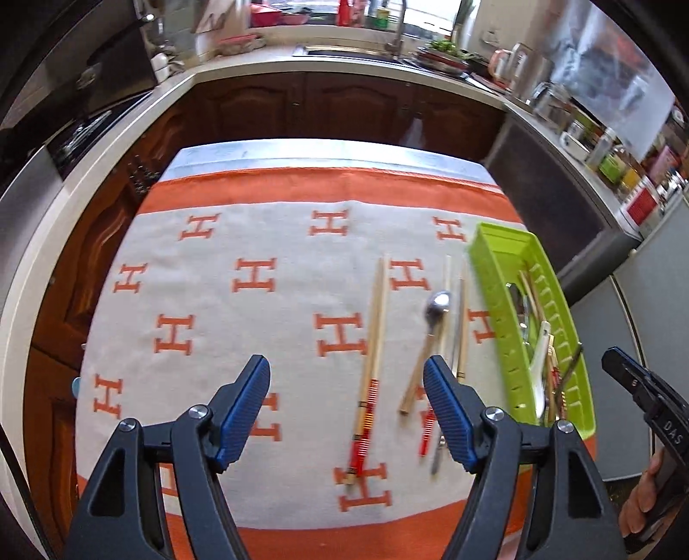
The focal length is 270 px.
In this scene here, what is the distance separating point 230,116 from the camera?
670 mm

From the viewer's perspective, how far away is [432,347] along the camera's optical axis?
0.261 metres

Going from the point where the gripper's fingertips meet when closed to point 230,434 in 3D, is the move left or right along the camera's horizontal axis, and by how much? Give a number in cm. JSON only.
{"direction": "left", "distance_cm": 3.5}

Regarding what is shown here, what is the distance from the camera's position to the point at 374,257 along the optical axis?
312 millimetres

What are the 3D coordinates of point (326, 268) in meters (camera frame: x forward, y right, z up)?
(0.296, -0.018, 0.027)

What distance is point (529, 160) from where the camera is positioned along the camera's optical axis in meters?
0.642

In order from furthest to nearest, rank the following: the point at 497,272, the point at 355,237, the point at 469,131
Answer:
the point at 469,131 → the point at 355,237 → the point at 497,272

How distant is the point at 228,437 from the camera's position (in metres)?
0.067

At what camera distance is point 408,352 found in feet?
0.840

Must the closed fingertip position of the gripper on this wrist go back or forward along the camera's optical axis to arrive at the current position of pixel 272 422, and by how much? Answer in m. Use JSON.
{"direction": "forward", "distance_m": 0.076}

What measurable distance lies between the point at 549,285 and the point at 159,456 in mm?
424

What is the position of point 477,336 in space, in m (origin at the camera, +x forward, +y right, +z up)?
(0.274, 0.155, -0.050)

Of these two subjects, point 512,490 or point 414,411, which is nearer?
point 512,490

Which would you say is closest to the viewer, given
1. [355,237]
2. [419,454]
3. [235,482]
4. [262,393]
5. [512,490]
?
[512,490]

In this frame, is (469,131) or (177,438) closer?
(177,438)

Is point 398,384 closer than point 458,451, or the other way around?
point 458,451

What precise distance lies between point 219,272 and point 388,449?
25.4 centimetres

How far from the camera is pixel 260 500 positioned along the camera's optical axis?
0.549 feet

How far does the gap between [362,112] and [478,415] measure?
92.3 centimetres

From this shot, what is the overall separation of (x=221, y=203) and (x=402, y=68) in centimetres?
75.1

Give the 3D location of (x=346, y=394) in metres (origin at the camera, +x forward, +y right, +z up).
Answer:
(0.228, 0.003, -0.092)

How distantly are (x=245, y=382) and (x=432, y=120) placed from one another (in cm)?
100.5

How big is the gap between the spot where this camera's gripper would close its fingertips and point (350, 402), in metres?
0.114

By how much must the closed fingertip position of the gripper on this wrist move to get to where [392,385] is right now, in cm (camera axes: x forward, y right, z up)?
(10.6, 4.7, -5.3)

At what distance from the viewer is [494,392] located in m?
0.240

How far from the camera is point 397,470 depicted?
194 millimetres

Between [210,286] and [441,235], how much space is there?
0.305m
